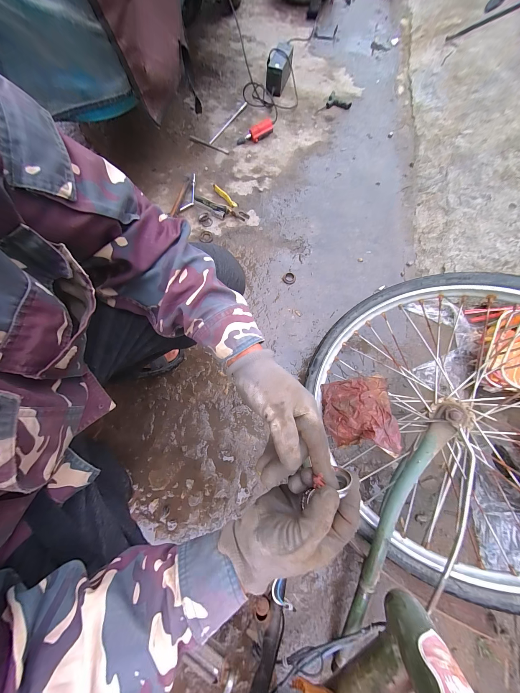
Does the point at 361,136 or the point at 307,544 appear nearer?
the point at 307,544

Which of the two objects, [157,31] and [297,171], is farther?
[297,171]

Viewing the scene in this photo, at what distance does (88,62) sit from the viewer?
44.4 cm

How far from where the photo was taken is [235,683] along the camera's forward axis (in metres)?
0.48

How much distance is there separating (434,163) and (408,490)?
1026 millimetres

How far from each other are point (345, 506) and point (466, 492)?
11.58 inches

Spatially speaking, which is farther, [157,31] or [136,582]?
[157,31]

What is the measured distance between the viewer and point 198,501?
57.9 centimetres

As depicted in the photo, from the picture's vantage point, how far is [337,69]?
963mm

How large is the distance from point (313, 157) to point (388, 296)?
27.52 inches

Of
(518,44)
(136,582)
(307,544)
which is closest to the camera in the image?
(307,544)

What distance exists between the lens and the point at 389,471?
592 mm

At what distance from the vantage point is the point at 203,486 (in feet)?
1.94

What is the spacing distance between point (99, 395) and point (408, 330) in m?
0.76

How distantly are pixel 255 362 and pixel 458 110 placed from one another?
124.1 centimetres

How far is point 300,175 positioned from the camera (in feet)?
2.88

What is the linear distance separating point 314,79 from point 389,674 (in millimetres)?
1566

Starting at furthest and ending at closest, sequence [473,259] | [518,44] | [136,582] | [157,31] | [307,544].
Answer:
[518,44]
[473,259]
[157,31]
[136,582]
[307,544]

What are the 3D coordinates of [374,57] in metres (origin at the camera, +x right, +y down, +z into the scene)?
(0.477, -1.206, 0.996)

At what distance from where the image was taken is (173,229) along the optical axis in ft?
0.99

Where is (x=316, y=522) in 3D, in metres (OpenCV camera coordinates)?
(0.051, 0.159, 0.217)

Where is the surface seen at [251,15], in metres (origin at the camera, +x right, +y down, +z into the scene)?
(-0.036, -1.407, 1.014)

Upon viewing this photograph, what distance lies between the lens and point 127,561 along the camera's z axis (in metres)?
0.26
